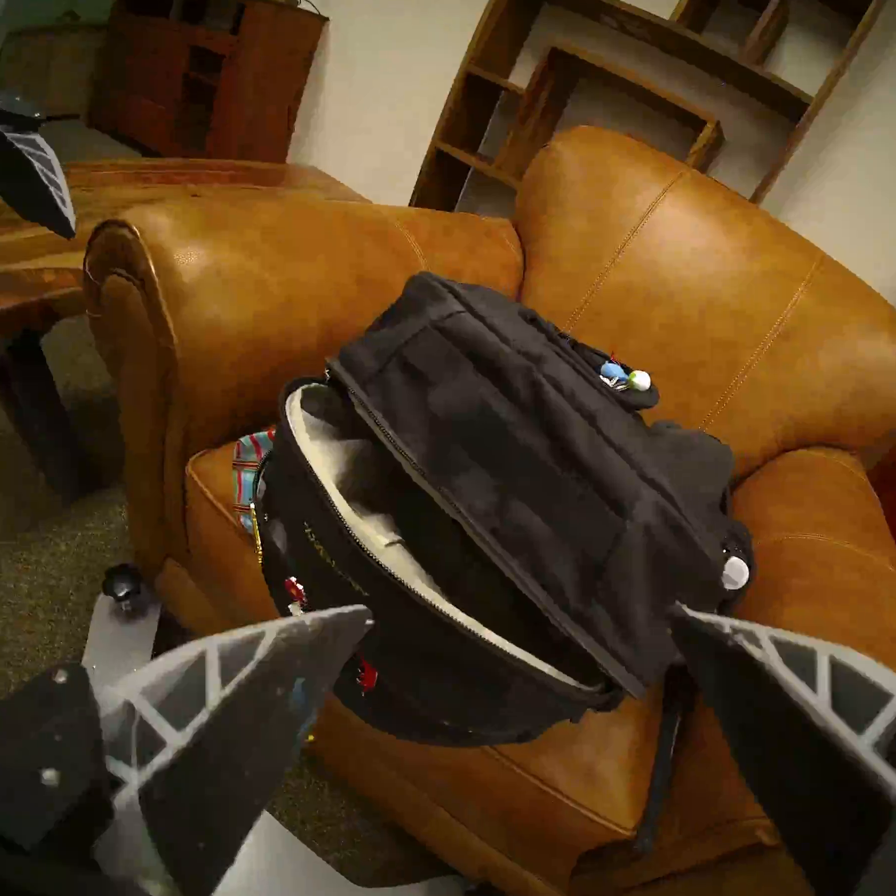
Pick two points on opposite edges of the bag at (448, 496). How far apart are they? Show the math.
Real size ≈ 24.7 cm
Endpoints: (319, 379), (654, 682)
Apparent size = sqrt((654 - 319)^2 + (682 - 379)^2) = 452 px
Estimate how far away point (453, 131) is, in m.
1.670
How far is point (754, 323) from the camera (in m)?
0.745
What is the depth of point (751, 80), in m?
1.226
